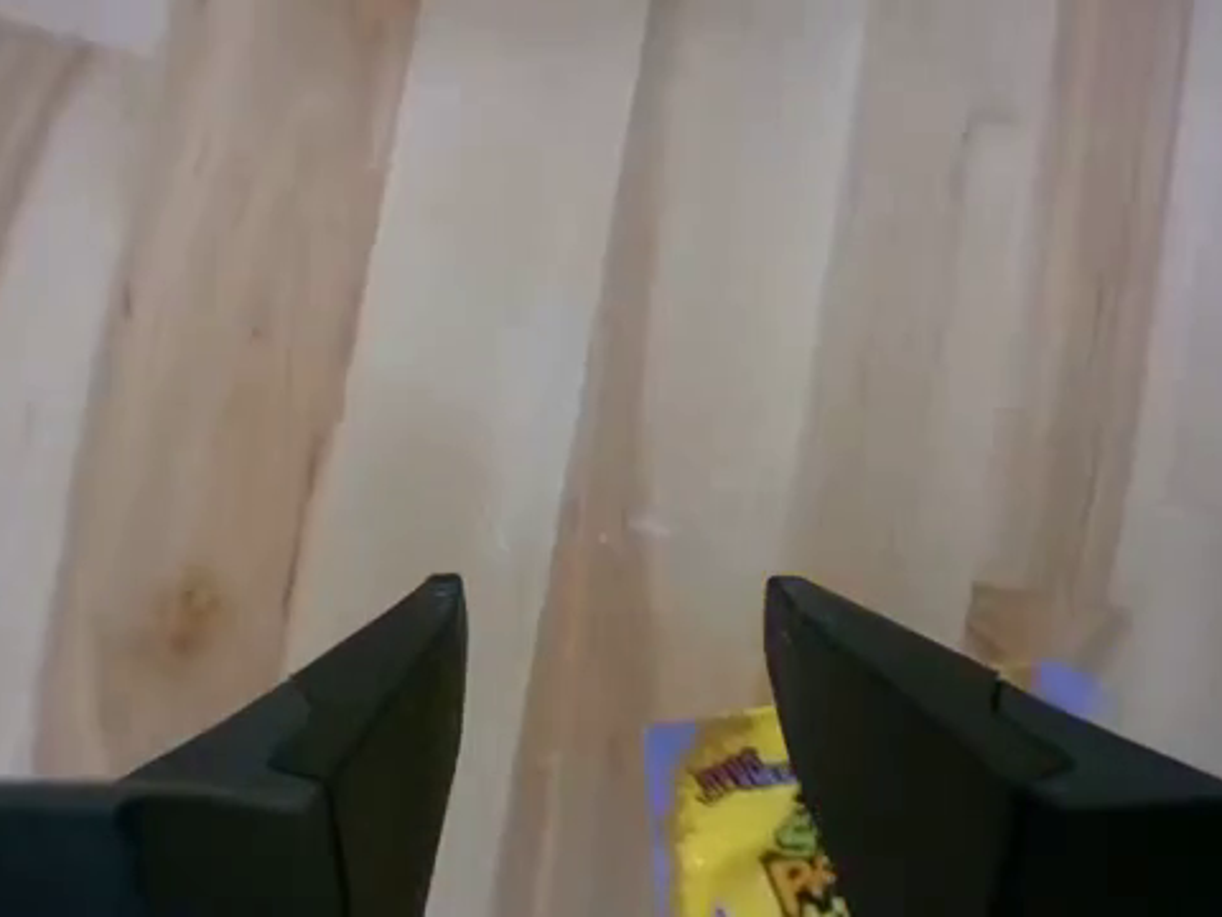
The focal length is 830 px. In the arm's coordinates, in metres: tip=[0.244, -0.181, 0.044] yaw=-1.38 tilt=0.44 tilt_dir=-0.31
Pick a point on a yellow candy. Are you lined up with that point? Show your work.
Yellow candy: pixel (780, 816)
Where the gripper would land: (539, 574)
Error right in the image ≈ 0.043 m
Error up in the image ≈ -0.046 m
Image right, in the arm's axes = (cos(yaw), sin(yaw)) = (cos(-1.38), sin(-1.38)) = (0.190, -0.982)
Image up, in the arm's axes = (-sin(yaw), cos(yaw)) = (0.982, 0.190)
Move = error right × image right + error up × image up = 0.043 × (0.190, -0.982) + (-0.046) × (0.982, 0.190) = (-0.037, -0.051) m
New position = tip + move = (0.244, -0.181) + (-0.037, -0.051) = (0.207, -0.232) m
Distance to move = √((-0.037)² + (-0.051)²) = 0.063 m
Lined up (within 0.02 m)? 0.063 ≥ 0.02, so no
